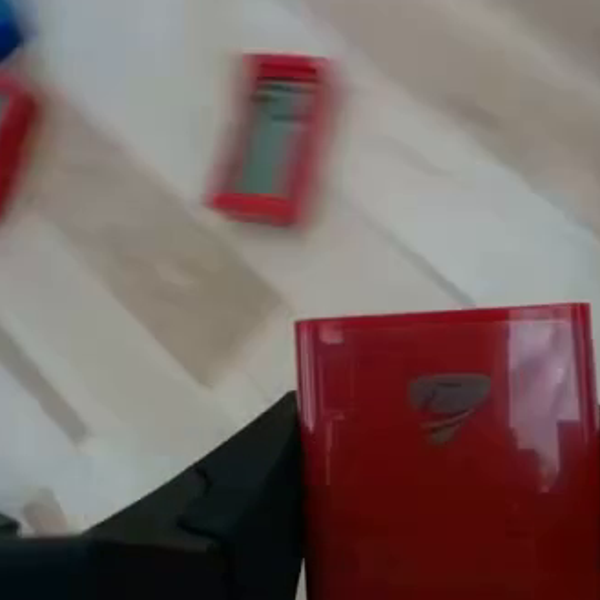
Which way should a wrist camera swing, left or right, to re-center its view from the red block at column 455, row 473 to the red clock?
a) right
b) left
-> b
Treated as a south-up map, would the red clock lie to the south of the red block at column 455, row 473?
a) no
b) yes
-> b
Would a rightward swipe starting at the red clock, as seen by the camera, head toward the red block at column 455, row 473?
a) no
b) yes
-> b
